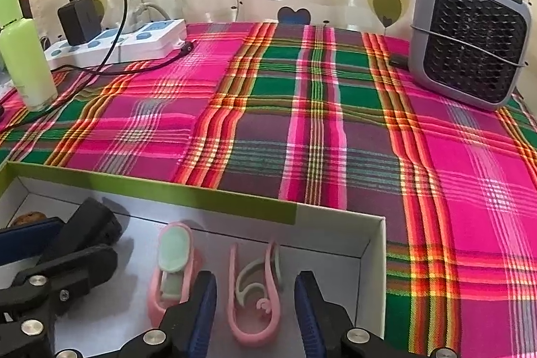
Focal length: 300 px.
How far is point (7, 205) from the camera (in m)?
0.165
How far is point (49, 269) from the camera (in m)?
0.098
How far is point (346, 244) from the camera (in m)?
0.134
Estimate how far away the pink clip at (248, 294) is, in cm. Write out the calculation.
Real size ≈ 2.1 cm
Edges: (228, 294), (278, 294)
Size in pixels = 278 - 228 = 50 px
Depth = focal length · real size / size in pixels = 300 · 2.1 / 50 = 12.6 cm
